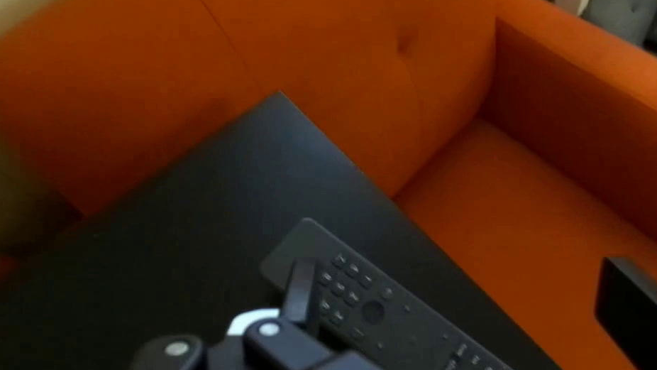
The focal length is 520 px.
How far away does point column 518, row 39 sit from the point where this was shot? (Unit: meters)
Point column 518, row 39 sits about 0.779 m away.

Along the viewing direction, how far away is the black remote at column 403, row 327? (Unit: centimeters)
Somewhere near 28.1 cm.

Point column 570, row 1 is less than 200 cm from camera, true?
Yes.

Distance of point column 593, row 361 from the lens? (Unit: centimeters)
68.6 cm or so.

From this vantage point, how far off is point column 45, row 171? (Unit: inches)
20.4 in from the camera.

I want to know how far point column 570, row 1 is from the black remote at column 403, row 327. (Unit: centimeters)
Looks like 96.2 cm.

